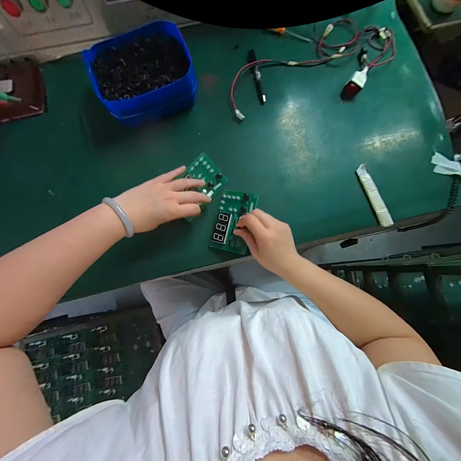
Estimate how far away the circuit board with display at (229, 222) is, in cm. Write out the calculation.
Endpoints: (239, 191), (227, 252)
Real size ~ 12.1 cm
Size in the image = sqrt((239 - 227)**2 + (252 - 191)**2) = 62 px
Focal length ~ 200 px
Distance = focal length * real size / size in the image = 200 * 12.1 / 62 = 39.0 cm
